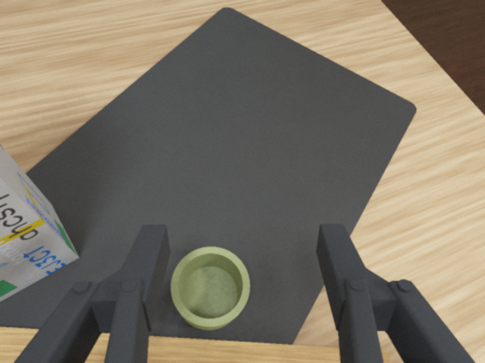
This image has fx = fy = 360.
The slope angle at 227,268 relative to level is 86°.
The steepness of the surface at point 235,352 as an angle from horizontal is 0°.
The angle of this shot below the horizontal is 61°.
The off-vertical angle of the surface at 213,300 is 90°.
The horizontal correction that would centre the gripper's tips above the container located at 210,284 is 0.01 metres.
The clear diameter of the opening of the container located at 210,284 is 0.04 metres.
